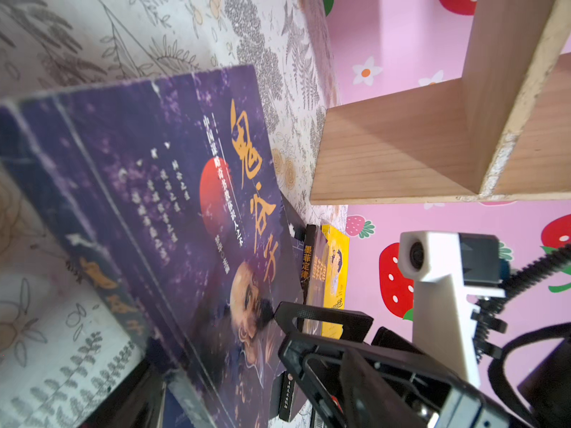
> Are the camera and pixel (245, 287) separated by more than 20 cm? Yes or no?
no
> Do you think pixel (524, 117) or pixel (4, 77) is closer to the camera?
pixel (4, 77)
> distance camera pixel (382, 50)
53 cm
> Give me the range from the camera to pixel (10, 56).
8 cm
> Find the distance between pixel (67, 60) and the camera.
10 cm
